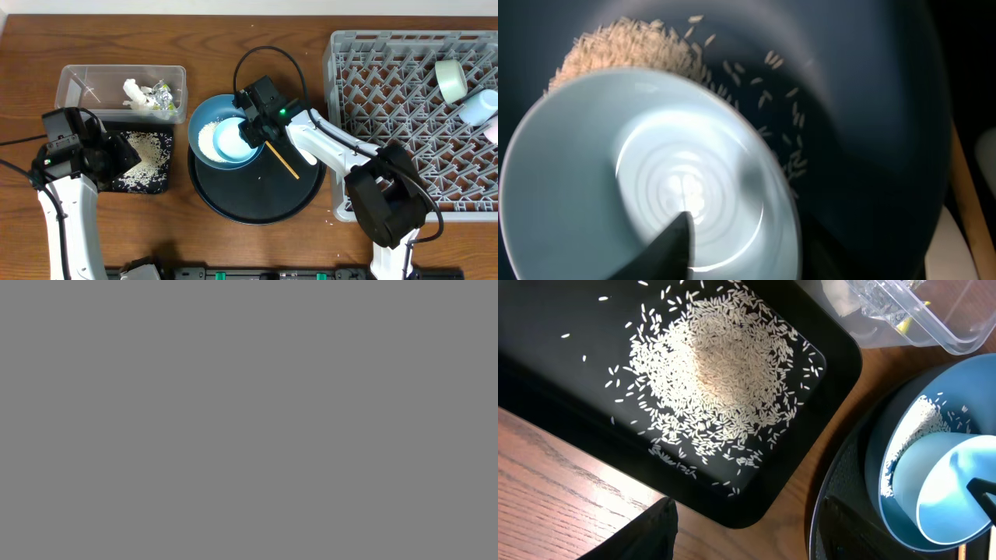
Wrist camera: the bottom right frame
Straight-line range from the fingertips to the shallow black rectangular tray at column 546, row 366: 20.2 centimetres.
